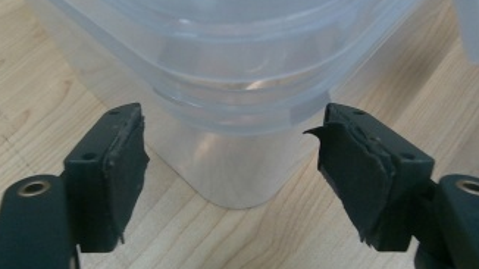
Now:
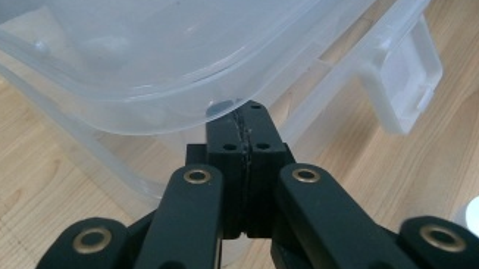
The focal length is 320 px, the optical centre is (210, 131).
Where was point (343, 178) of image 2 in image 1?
[393, 117]
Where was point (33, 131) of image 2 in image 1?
[41, 49]
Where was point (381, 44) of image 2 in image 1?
out of view
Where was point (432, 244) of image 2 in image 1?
on the gripper
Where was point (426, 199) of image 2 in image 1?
out of view
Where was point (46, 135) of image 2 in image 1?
[56, 54]
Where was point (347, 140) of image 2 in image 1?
[401, 75]
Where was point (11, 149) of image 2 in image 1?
[18, 67]
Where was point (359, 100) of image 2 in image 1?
[418, 31]
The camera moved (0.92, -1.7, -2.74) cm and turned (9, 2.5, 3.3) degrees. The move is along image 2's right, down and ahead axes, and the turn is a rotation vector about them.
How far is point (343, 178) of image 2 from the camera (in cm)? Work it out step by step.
In image 1: (393, 117)
Lens distortion: small
With the camera's turn undone = (393, 117) rotated by (-9, -2.5, -3.3) degrees = (376, 157)
Shift in x = 376 - 343 = 33 px
Pixels from centre = 376 - 210 = 166 px
Depth = (focal length × move right - pixels from centre × move ahead) / shift = (320 × 0.92 - 166 × (-2.74)) / 33 = (294.4 - (-454.84)) / 33 = 749.24 / 33 = 22.7 cm
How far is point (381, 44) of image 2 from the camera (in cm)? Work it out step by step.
In image 1: out of view, so can't triangulate
Depth ≈ 17.0 cm
